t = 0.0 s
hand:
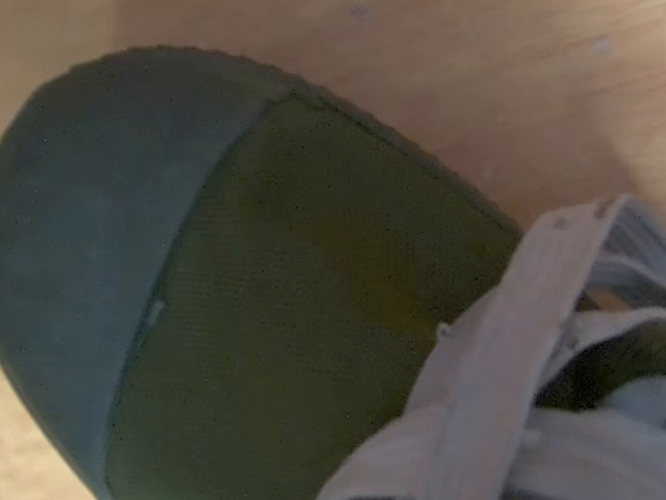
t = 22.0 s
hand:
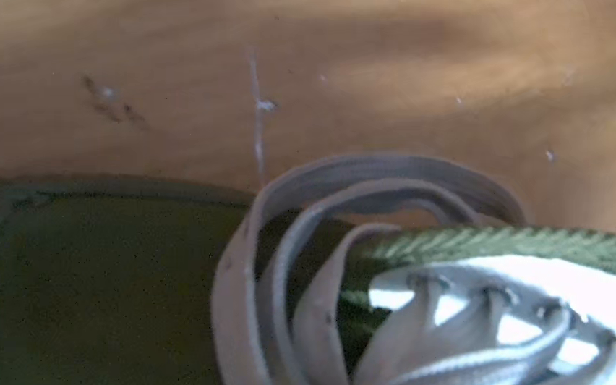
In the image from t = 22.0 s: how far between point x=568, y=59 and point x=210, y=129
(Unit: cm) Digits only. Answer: 14.6
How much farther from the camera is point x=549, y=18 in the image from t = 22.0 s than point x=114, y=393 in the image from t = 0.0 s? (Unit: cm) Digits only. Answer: 6.4
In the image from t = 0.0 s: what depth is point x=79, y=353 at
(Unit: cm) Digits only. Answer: 12.5
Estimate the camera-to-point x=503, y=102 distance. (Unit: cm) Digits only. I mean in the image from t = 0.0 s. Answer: 13.9
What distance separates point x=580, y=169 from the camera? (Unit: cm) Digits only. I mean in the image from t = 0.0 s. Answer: 13.8
